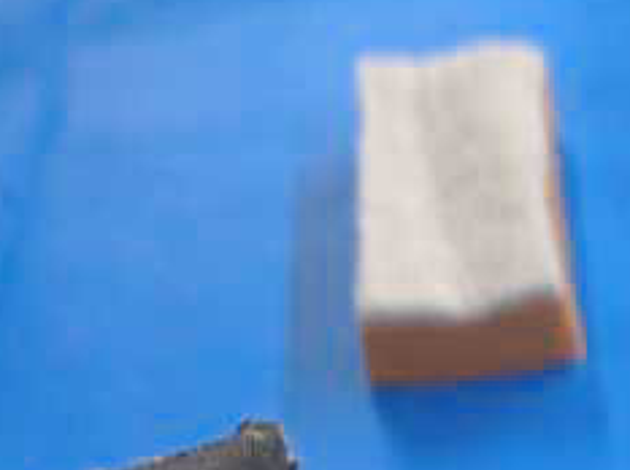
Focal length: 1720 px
Measured across, the sponge comes to 5.6 centimeters.
Measured from the camera, the sponge is 45.8 centimeters away.
